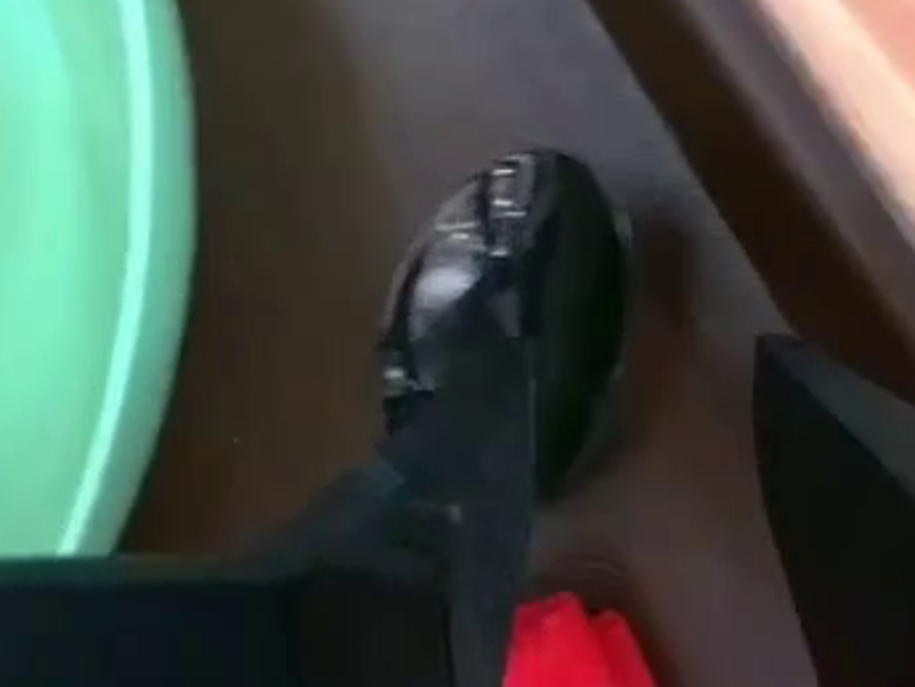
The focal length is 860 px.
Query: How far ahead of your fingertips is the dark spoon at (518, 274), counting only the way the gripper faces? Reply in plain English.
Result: 1.7 centimetres ahead.
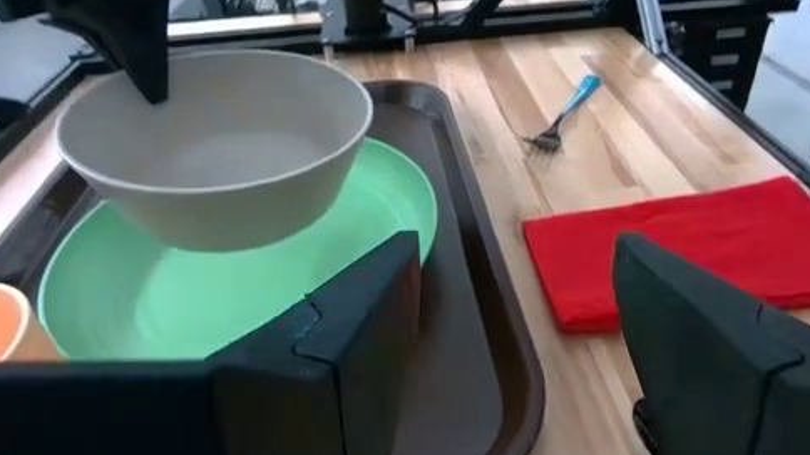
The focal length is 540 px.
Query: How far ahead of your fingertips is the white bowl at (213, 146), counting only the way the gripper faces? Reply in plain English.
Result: 25.6 centimetres ahead.
